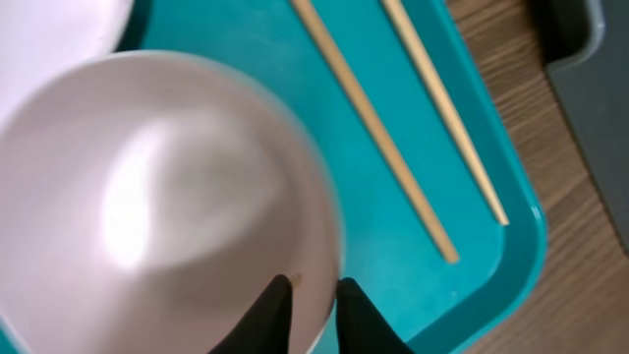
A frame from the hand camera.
[request] With 3 cm more along my pointing direction, would I still be short of the teal tray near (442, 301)? Reply YES or NO.
[reply] YES
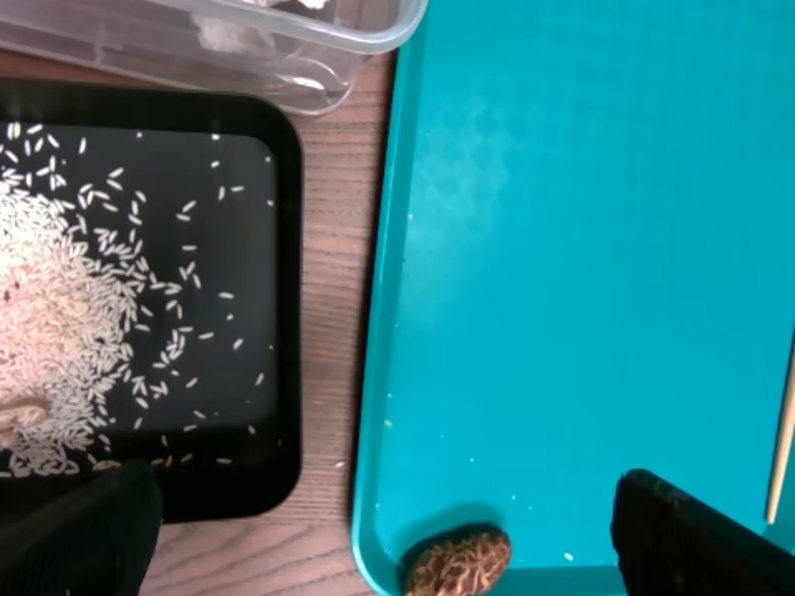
[request] With 53 cm more along my pointing direction, would I still be short of the teal tray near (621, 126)? Reply YES or NO.
[reply] NO
